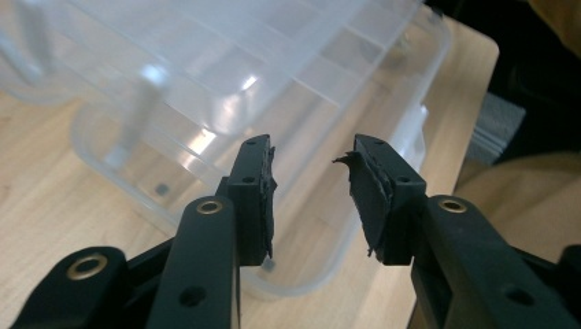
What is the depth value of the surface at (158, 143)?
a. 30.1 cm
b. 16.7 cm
a
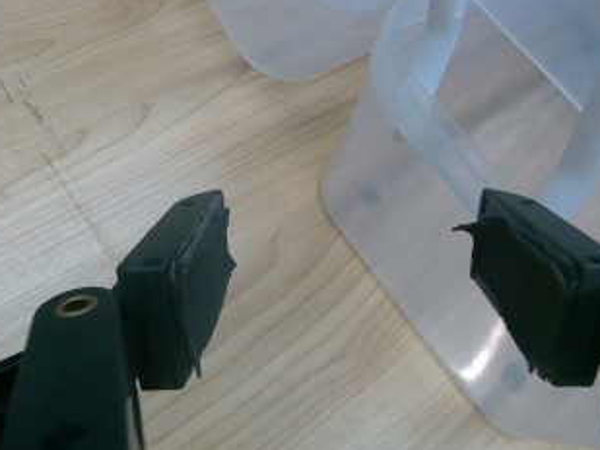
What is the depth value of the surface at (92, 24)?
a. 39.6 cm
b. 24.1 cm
b
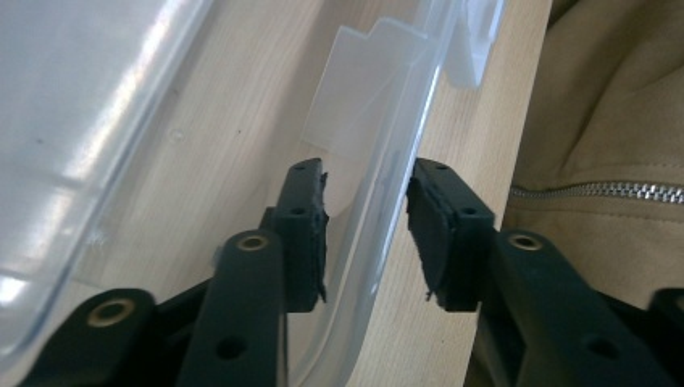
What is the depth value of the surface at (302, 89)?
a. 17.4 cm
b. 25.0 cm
a
